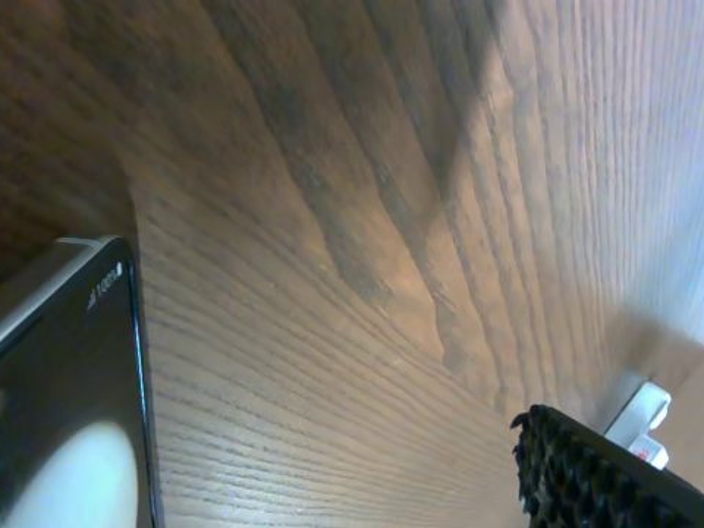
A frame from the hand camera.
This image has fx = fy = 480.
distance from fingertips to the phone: 54 mm
